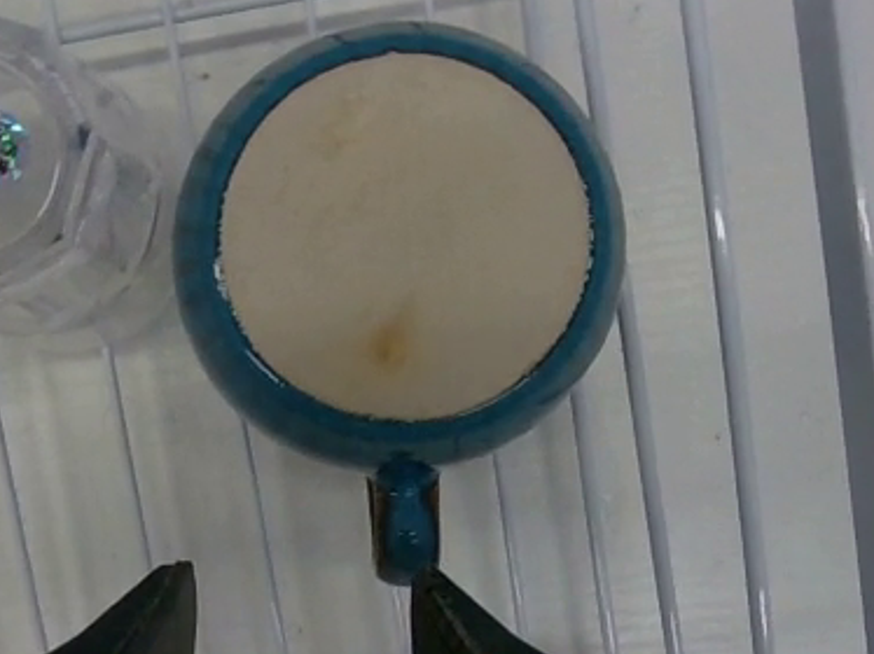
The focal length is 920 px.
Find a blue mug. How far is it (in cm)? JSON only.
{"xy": [398, 447], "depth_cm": 16.5}
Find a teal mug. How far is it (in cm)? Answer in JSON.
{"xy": [398, 234], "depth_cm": 15.5}
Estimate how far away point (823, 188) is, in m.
0.233
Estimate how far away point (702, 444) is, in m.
0.240
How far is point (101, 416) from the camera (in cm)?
24.3
